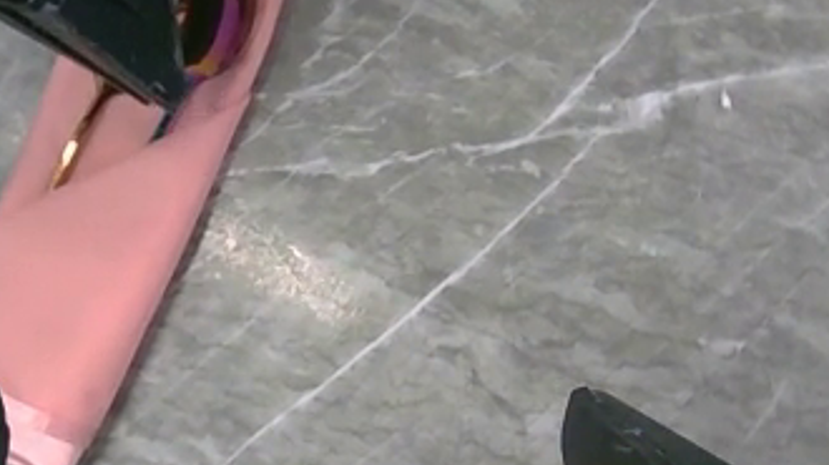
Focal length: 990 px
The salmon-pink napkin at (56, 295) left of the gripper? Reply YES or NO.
YES

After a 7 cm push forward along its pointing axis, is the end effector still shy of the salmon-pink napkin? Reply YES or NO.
YES

